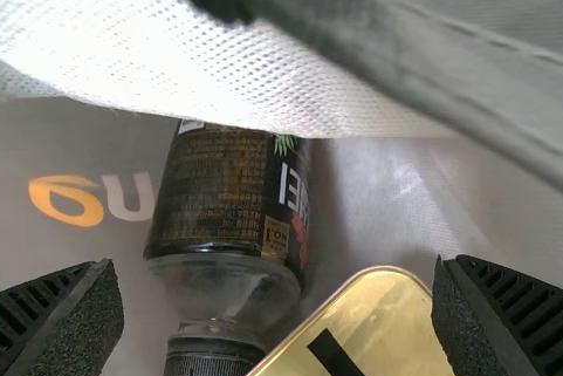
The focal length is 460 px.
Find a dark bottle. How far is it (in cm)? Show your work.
Pixel: (227, 231)
Endpoints: (144, 249), (303, 275)
Span in the image = √((303 − 144)² + (275 − 249)²) = 161 px
True span ≈ 6.6 cm
Distance = focal length × true span / span in the image = 460 × 6.6 / 161 = 18.9 cm
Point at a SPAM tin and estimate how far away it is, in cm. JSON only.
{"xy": [362, 371], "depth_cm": 17.0}
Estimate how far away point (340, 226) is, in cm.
24.3
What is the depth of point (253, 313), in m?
0.187
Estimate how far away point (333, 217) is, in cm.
24.5
